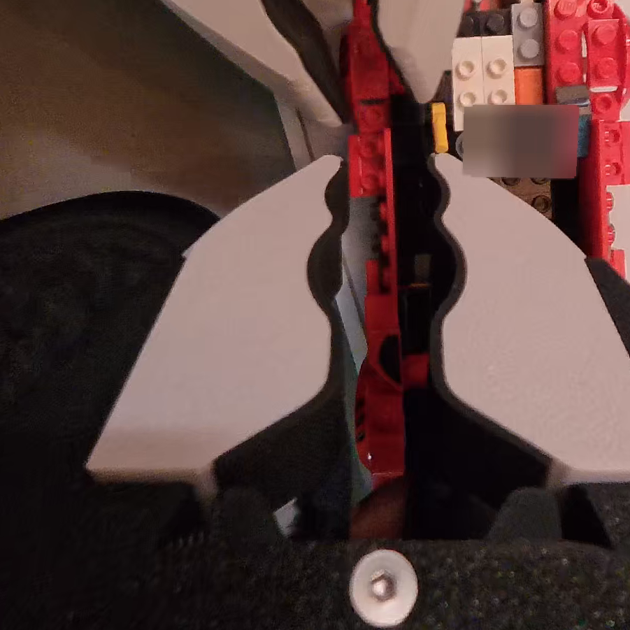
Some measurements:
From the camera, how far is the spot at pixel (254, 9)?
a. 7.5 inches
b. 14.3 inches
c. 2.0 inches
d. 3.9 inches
d
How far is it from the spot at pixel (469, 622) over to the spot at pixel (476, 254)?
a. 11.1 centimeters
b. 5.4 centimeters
b
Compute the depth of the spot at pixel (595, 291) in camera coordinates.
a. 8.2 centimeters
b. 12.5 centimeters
a
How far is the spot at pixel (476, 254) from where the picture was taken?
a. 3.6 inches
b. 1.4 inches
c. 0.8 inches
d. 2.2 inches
a
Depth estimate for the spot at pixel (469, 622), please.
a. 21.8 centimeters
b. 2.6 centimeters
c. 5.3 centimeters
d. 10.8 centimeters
c
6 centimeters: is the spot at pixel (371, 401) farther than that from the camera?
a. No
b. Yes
b
